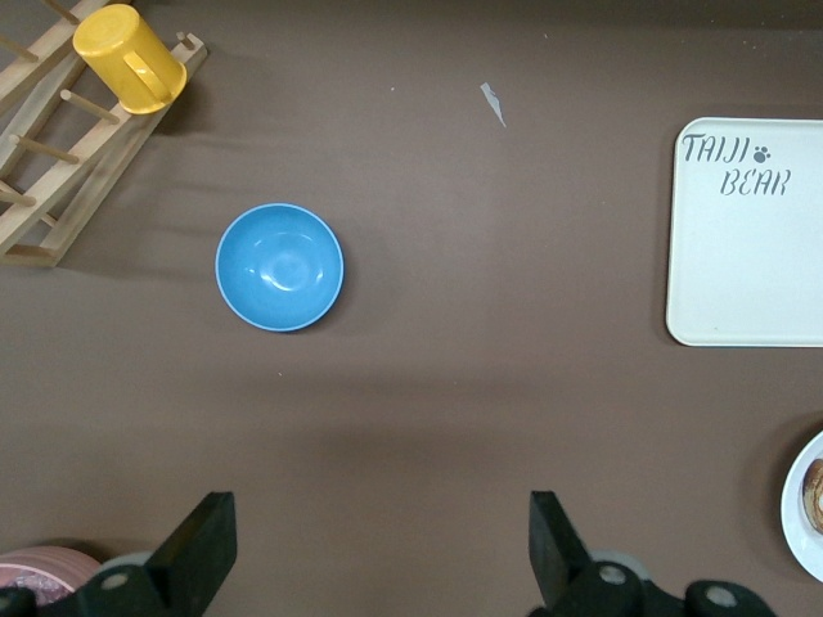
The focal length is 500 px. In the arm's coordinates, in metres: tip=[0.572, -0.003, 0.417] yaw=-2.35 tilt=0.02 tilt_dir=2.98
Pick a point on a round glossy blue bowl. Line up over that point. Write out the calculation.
Round glossy blue bowl: at (278, 262)
Where the gripper would land: (402, 328)
Offset right in the picture ≈ -0.137 m
Offset up in the picture ≈ 0.079 m
Picture right, in the arm's axes = (cos(yaw), sin(yaw)) = (cos(-2.35), sin(-2.35)) = (-0.703, -0.711)
Picture up, in the arm's axes = (-sin(yaw), cos(yaw)) = (0.711, -0.703)
Move = offset right · picture right + offset up · picture up = -0.137 · (-0.703, -0.711) + 0.079 · (0.711, -0.703) = (0.152, 0.042) m
New position = tip + move = (0.572, -0.003) + (0.152, 0.042) = (0.724, 0.039) m
Distance to move = √(0.152² + 0.042²) = 0.158 m
Lined up to begin with (within 0.02 m)? 0.158 ≥ 0.02, so no
